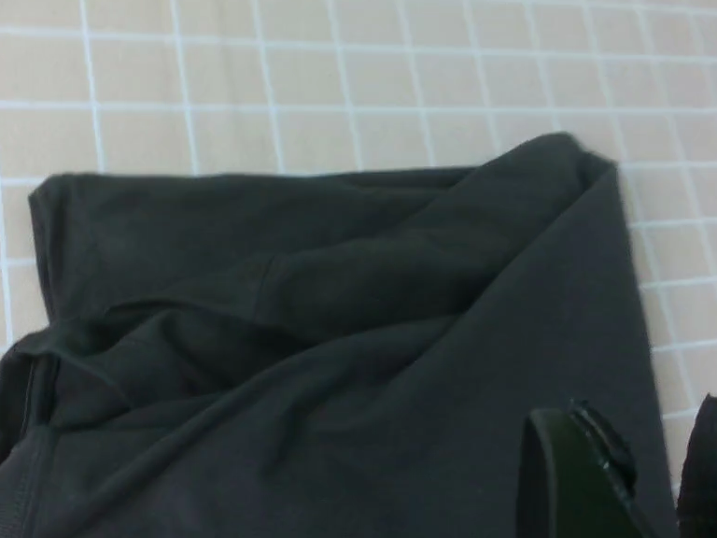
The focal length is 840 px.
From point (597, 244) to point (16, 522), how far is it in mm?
315

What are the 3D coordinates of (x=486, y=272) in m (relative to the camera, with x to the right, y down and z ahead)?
(0.065, 0.002, 0.430)

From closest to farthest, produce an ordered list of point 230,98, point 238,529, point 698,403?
point 238,529 < point 230,98 < point 698,403

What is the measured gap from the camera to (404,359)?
39.2 centimetres

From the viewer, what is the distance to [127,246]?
1.291 feet

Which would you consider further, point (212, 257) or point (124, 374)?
point (212, 257)

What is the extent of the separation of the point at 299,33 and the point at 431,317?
189 millimetres

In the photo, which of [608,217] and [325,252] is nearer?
[325,252]

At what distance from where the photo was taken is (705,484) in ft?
0.366

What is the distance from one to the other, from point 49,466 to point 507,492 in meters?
0.217

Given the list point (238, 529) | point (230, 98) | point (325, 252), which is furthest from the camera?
point (230, 98)

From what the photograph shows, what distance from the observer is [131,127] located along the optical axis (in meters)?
0.429

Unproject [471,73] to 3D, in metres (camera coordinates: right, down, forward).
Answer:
(0.071, -0.123, 0.532)

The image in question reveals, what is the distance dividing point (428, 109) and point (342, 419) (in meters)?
0.218

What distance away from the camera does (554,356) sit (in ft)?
1.442

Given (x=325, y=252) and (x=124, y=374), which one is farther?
(x=325, y=252)

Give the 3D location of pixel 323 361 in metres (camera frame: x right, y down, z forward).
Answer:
(-0.015, 0.041, 0.369)

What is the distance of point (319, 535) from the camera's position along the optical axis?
0.364 metres

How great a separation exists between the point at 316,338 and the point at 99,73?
0.179 m

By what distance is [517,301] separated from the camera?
1.397 ft

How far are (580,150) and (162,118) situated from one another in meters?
0.244

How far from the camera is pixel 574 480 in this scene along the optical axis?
0.093 meters

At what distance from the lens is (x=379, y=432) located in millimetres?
383
